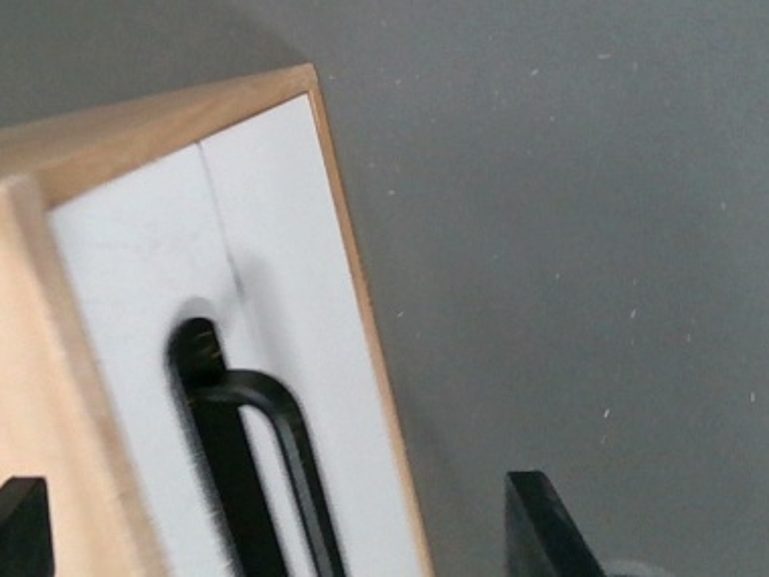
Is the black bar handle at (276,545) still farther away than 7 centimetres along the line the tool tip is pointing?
yes
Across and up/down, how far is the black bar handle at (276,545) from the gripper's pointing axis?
left by 1.0 centimetres, then down by 6.7 centimetres
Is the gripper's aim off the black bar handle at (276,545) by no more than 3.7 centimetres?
no
